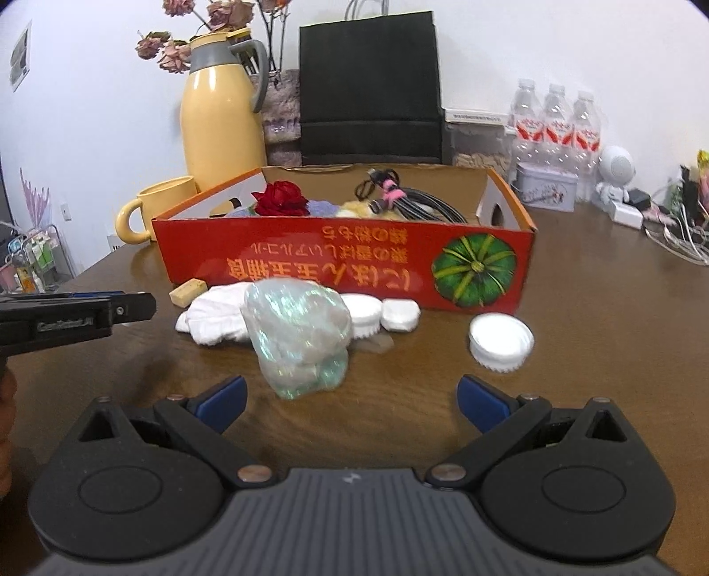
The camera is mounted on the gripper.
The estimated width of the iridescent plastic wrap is 5.4 centimeters.
